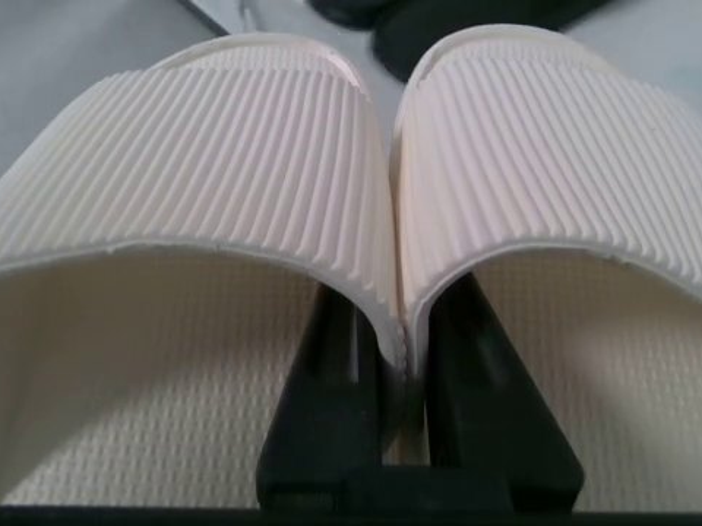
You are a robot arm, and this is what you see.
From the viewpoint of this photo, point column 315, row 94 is 13 cm away.
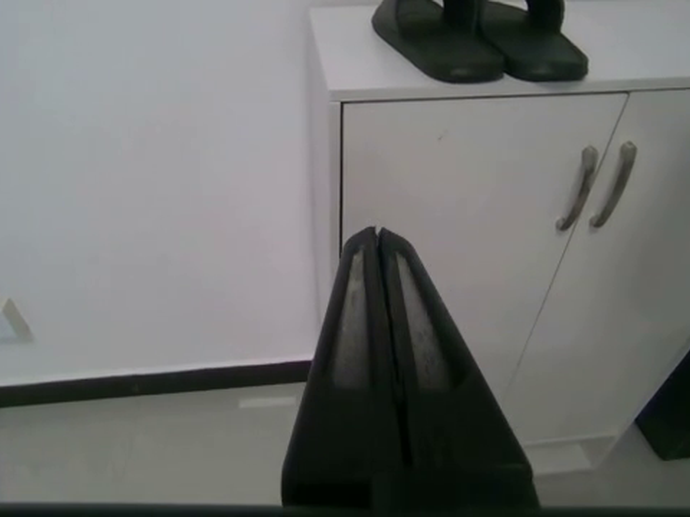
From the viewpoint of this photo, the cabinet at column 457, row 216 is 50 cm away.
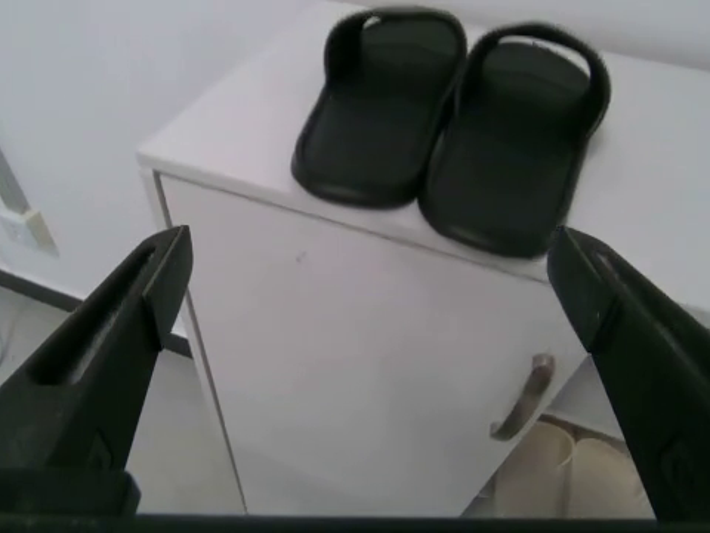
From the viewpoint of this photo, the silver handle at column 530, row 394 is 31 cm away.
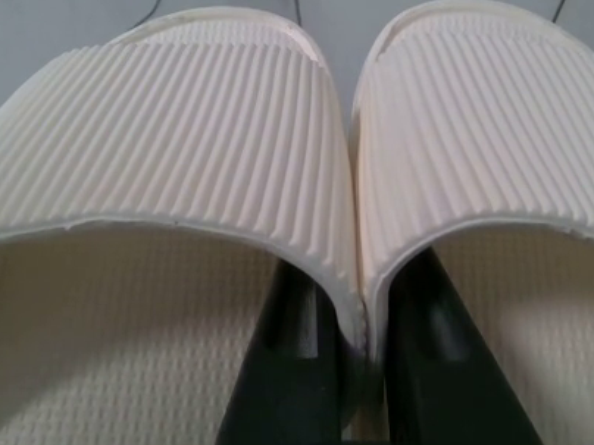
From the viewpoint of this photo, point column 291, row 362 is 8 cm away.
